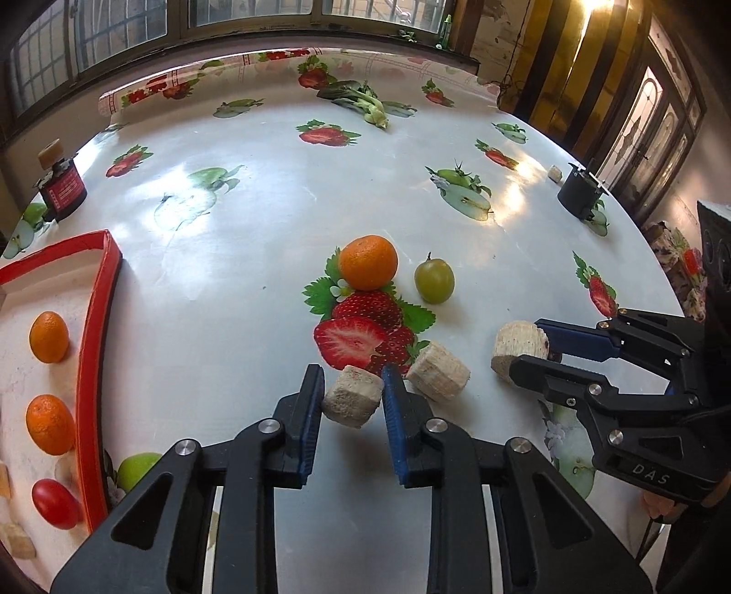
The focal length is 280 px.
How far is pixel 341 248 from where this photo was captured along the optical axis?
0.193 meters

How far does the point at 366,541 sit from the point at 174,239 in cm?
23.1

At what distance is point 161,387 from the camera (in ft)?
0.405

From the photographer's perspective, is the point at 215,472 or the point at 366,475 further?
the point at 366,475

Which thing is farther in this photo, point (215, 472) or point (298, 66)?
point (298, 66)

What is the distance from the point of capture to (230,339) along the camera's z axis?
14.6 cm

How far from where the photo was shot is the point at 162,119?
326 mm

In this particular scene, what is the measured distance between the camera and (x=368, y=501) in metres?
0.109

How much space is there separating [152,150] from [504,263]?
1.397 ft

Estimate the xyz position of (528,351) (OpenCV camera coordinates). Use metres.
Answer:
(0.093, 0.027, 0.125)

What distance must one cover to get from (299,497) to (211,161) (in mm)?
303

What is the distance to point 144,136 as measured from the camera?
290mm

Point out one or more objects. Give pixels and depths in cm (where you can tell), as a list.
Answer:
- tablecloth [256, 228]: 19.5 cm
- pale chunk [351, 402]: 10.4 cm
- green plum-like fruit [433, 281]: 16.4 cm
- red tomato [54, 504]
- orange [368, 263]: 15.7 cm

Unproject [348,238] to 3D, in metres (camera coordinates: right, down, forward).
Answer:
(-0.002, -0.044, 0.200)

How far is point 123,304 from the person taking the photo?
0.478 ft

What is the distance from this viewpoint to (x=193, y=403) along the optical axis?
0.123 meters

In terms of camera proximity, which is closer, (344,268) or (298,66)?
(344,268)

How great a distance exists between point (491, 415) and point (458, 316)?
6.8 centimetres
